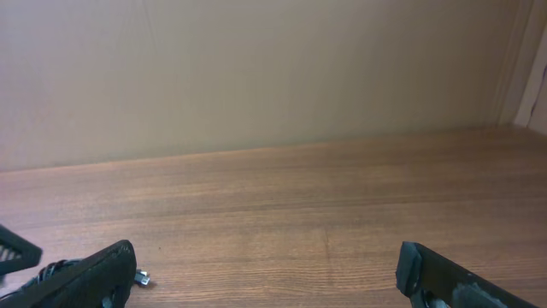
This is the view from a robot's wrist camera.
Along the optical axis, the spot at (158, 79) lies beyond the spot at (198, 263) by 24cm.
Along the optical axis, the spot at (182, 36) lies beyond the spot at (457, 275) by 47cm.
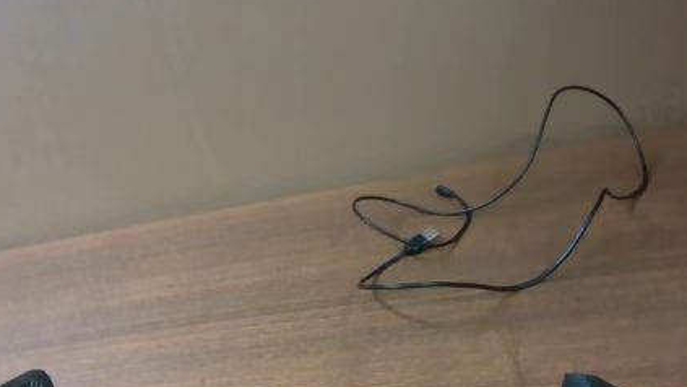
Along the optical axis, the spot at (31, 303) lies beyond the spot at (676, 272) by 15cm.
